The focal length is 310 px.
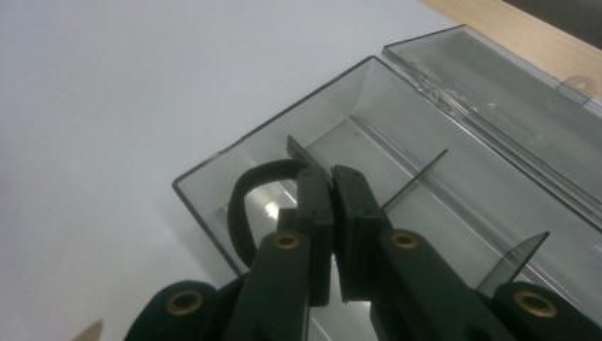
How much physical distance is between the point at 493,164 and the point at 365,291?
0.482 feet

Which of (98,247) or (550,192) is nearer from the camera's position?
(550,192)

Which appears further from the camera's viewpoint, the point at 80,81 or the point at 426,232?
the point at 80,81

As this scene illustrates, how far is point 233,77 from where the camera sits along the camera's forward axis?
216 mm

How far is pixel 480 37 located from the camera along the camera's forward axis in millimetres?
237

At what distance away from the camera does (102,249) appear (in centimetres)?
15.8

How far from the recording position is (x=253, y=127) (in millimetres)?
197

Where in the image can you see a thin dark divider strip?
[304, 154]

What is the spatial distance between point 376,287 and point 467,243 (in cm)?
11.5

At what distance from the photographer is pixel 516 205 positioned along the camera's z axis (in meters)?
0.173

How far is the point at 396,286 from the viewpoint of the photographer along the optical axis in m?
0.061

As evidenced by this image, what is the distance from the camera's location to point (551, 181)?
5.21 inches

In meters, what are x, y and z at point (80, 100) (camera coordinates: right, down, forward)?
(-0.146, -0.047, 0.203)

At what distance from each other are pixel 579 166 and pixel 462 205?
0.088m

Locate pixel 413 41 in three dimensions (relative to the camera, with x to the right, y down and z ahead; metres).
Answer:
(0.073, -0.082, 0.195)

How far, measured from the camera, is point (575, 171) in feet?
0.621

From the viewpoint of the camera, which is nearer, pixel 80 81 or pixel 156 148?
pixel 156 148

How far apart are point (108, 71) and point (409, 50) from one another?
0.670 feet
